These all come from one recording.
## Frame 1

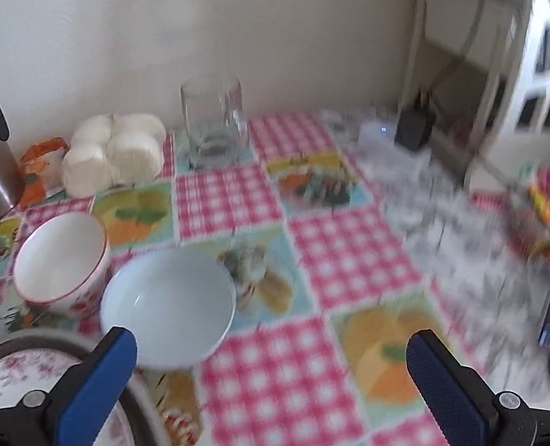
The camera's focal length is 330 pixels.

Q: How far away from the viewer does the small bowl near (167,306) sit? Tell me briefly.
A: 0.272 m, roughly.
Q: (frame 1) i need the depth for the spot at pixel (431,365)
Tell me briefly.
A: The spot at pixel (431,365) sits about 0.085 m away.
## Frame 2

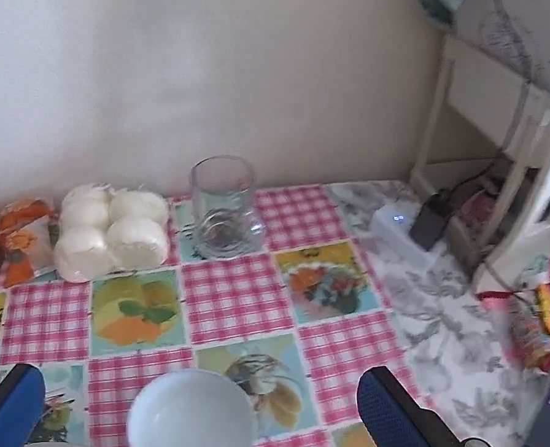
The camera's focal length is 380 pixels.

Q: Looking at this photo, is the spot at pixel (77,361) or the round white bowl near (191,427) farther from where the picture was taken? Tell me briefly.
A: I think the spot at pixel (77,361).
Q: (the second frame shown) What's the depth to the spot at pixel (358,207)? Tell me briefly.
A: Roughly 0.600 m from the viewpoint.
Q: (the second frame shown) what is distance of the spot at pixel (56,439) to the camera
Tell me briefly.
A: The camera is 0.296 m from the spot at pixel (56,439).
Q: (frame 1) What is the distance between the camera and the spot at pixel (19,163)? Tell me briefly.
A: I'd say 0.411 m.
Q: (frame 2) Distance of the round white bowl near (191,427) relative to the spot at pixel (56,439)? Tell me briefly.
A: My estimate is 0.151 m.
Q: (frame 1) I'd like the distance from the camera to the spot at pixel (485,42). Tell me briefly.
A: Its depth is about 0.360 m.
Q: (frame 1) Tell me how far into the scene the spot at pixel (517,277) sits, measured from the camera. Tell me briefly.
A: The depth is 0.329 m.
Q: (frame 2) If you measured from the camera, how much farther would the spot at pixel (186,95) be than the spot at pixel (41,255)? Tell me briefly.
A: The gap is 0.078 m.
